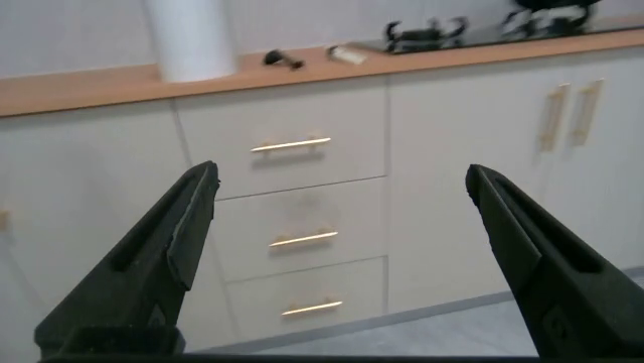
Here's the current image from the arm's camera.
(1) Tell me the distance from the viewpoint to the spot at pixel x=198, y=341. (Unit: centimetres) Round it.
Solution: 88 cm
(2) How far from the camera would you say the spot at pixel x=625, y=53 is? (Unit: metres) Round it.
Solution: 0.72 m
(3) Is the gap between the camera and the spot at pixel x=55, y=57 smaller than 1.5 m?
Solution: yes
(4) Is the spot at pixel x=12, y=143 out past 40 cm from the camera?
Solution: yes
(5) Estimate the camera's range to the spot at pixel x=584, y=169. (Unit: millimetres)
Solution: 858 mm
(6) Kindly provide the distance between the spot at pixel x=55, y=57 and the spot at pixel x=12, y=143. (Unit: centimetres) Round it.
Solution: 62 cm
